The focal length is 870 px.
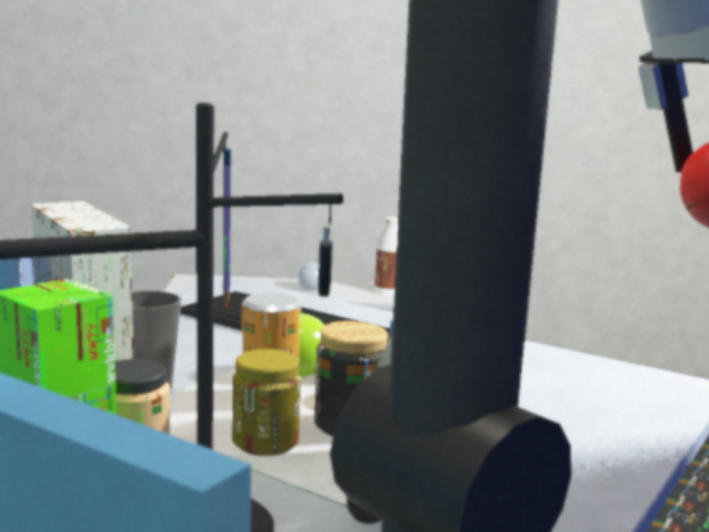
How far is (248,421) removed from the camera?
850 millimetres

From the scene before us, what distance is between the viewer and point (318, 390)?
916mm

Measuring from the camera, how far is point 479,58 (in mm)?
482

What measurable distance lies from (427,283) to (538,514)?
0.173 meters

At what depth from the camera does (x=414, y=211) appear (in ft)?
1.704

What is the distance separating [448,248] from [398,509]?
0.174 metres

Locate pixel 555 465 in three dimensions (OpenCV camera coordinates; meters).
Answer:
(0.129, 0.129, 0.562)

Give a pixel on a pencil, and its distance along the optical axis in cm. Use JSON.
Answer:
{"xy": [226, 225], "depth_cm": 75.6}

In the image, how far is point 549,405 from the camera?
1044 mm

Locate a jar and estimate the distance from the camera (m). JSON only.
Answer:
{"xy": [266, 402], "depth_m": 0.842}

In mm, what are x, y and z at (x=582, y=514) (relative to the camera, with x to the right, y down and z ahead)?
(207, 226, 792)

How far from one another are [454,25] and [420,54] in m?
0.027

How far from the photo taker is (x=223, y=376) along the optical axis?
3.518 ft

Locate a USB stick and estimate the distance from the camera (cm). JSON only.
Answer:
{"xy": [324, 263], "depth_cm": 58.9}

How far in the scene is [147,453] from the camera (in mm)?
233

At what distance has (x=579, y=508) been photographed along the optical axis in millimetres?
802
